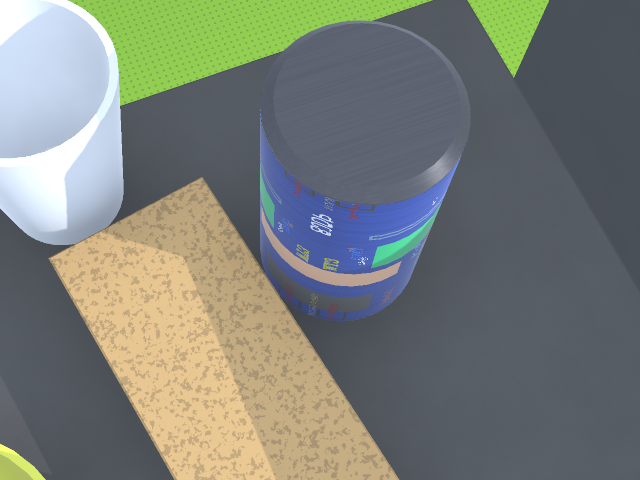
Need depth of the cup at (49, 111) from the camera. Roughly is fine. 0.39 m
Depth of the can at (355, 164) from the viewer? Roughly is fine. 0.28 m
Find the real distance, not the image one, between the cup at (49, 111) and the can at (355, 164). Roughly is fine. 0.17 m
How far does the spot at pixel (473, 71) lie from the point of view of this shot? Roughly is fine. 0.44 m
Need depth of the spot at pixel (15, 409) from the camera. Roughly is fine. 0.37 m
